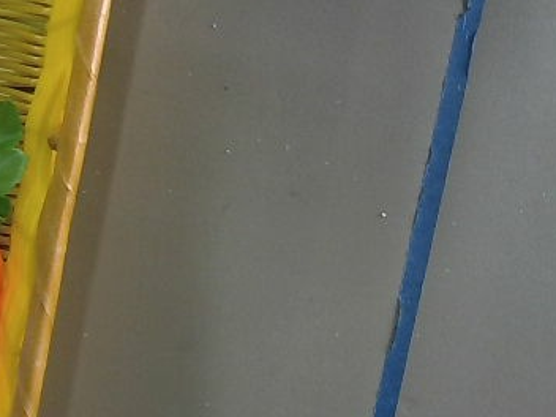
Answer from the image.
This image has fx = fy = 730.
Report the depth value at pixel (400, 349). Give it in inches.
13.7
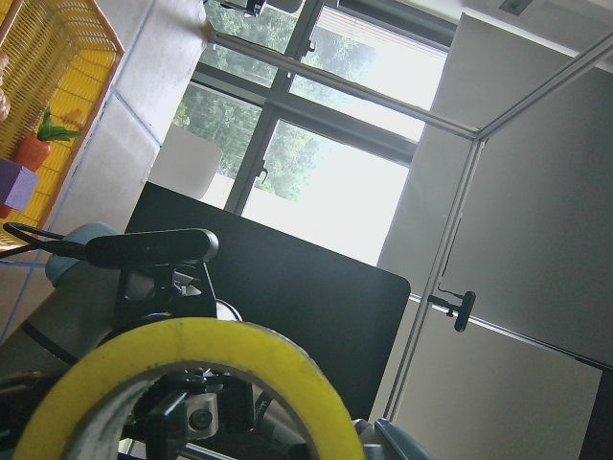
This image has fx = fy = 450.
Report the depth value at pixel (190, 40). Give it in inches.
50.2
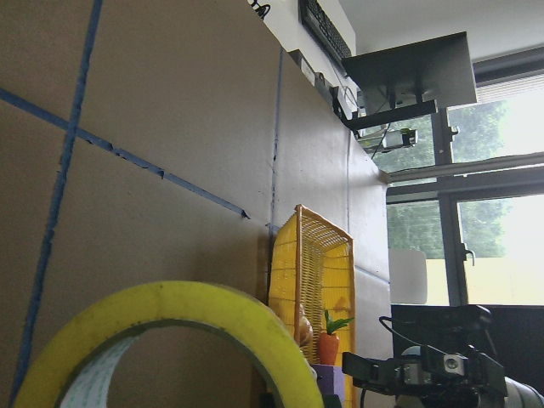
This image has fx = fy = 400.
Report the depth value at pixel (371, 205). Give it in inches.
52.2
